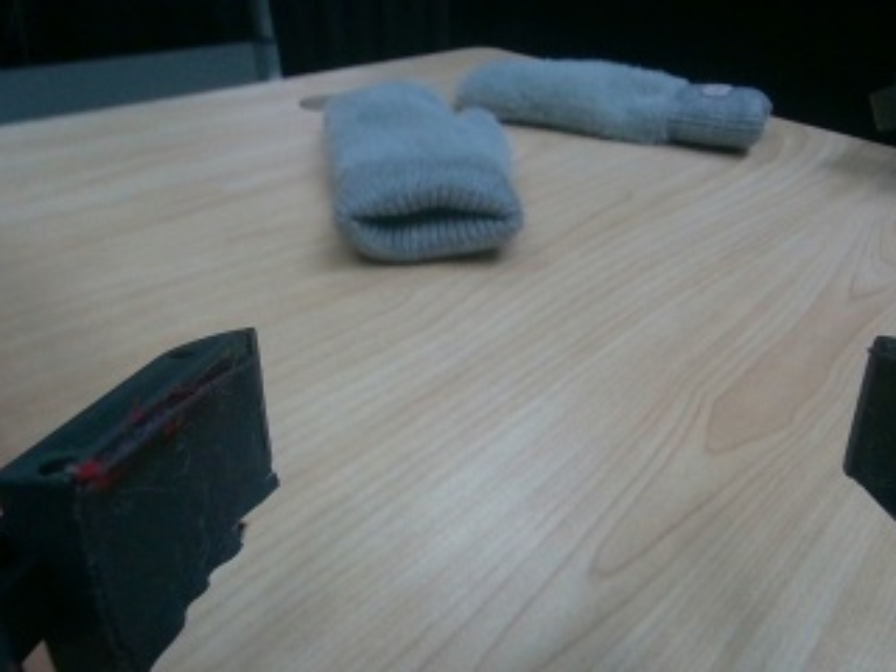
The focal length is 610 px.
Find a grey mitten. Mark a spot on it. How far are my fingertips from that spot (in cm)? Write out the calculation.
Where the fingertips would meet: pixel (553, 376), depth ≈ 11.4 cm
Grey mitten: pixel (603, 99), depth ≈ 41.8 cm
Forward = object depth - fingertip depth = 41.8 - 11.4 = 30.4 cm
Right of the fingertips ≈ 6.1 cm
Down from the fingertips ≈ -17.1 cm
Straight-line distance = √(forward² + right² + down²) = √(30.4² + 6.1² + (-17.1)²) = 35.4 cm
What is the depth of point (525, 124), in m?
0.444
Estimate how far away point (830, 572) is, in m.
0.153
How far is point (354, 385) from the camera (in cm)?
20.5
